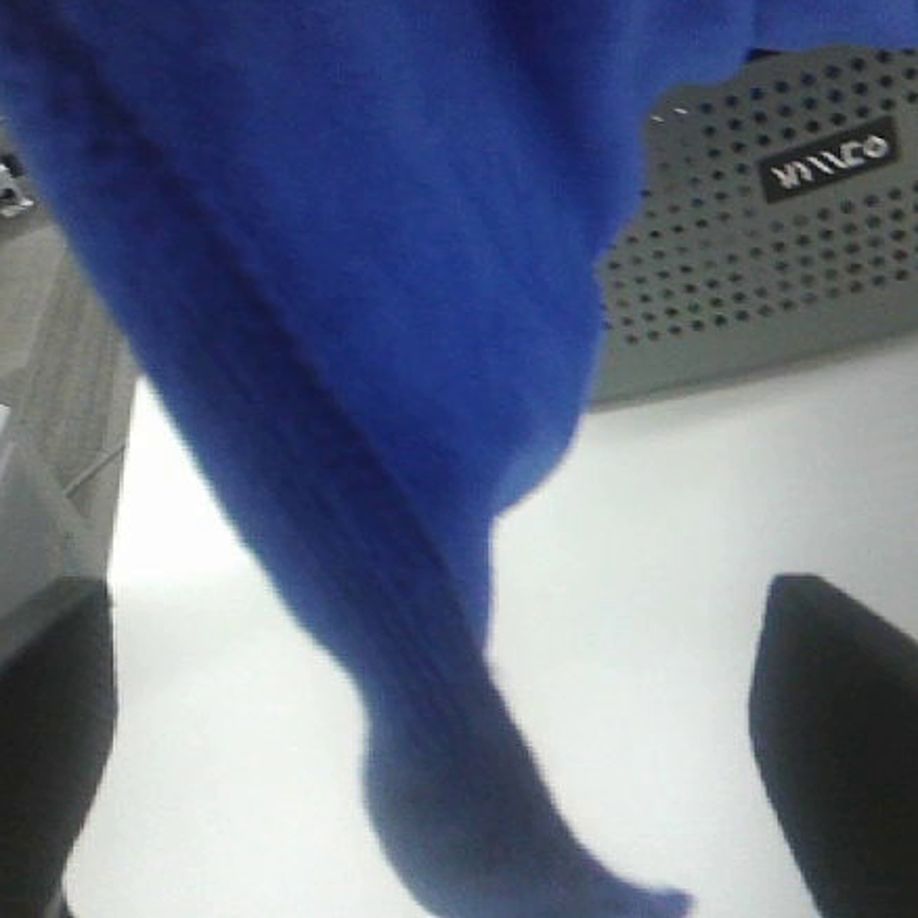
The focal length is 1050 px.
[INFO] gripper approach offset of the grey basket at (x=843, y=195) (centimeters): 28.7
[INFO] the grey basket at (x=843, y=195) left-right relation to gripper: right
